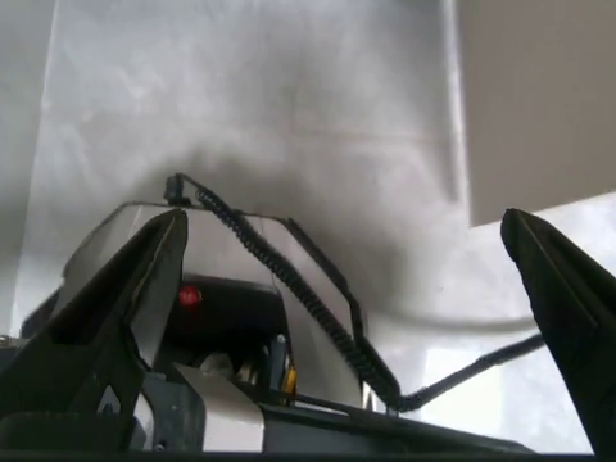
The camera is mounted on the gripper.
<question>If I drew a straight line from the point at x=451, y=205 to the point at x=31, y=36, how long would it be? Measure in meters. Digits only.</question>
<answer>0.869</answer>
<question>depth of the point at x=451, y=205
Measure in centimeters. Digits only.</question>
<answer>71.8</answer>
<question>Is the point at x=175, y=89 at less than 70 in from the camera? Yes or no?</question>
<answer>Yes.</answer>
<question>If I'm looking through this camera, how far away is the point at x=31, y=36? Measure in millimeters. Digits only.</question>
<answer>831</answer>
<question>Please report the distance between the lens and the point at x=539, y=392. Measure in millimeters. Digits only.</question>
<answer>679</answer>
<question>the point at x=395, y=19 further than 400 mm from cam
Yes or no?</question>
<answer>Yes.</answer>
